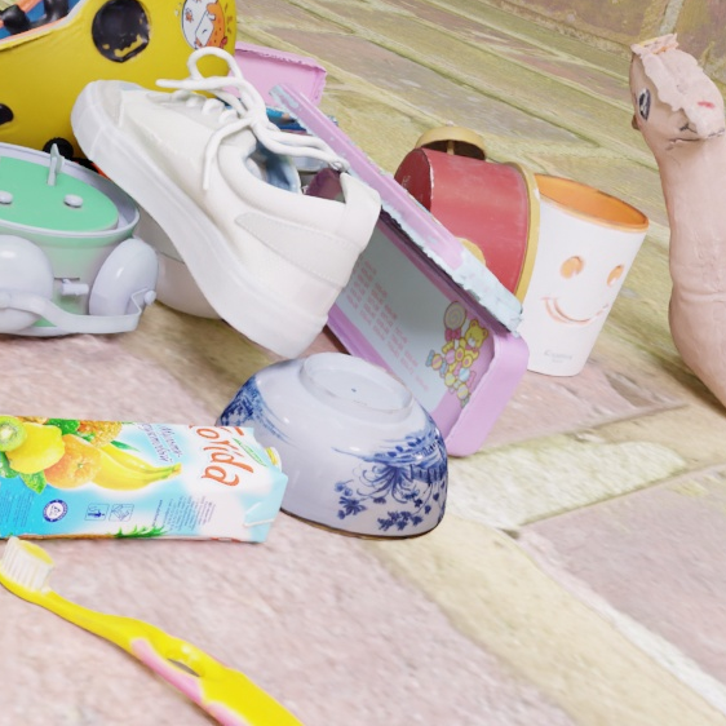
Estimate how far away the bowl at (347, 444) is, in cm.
54.2
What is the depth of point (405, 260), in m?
0.604
